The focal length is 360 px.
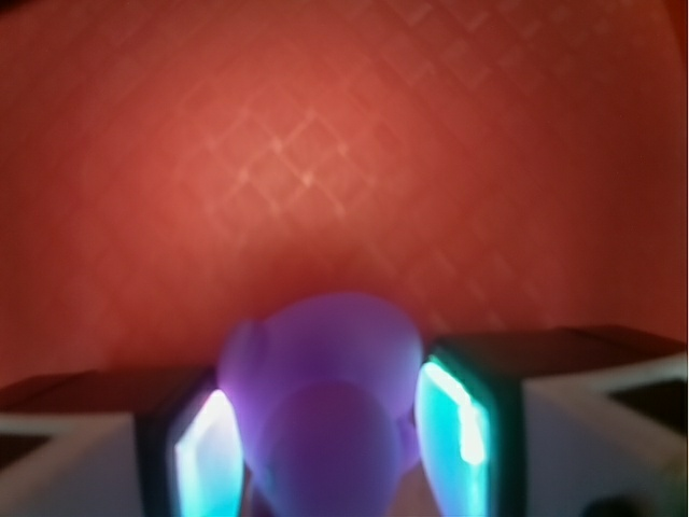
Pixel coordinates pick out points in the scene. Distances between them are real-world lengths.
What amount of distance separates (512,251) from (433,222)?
0.90 inches

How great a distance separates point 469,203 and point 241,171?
0.194 ft

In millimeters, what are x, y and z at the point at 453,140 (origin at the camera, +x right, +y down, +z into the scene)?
(33, -32, 91)

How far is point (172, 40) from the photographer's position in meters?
0.087

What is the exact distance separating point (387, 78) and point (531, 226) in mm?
54

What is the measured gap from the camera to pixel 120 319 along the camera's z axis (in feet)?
0.293

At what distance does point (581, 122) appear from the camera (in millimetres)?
91

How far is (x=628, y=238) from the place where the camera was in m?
0.093

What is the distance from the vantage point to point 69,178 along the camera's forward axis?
0.287ft

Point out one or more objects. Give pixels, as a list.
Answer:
- purple duck (322, 400)

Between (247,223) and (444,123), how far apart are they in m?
0.057

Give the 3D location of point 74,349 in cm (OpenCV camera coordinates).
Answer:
(-6.6, 2.3, 8.9)

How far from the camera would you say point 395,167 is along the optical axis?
0.090 meters

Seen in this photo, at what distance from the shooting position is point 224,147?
0.291 ft

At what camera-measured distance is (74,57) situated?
8.6 centimetres
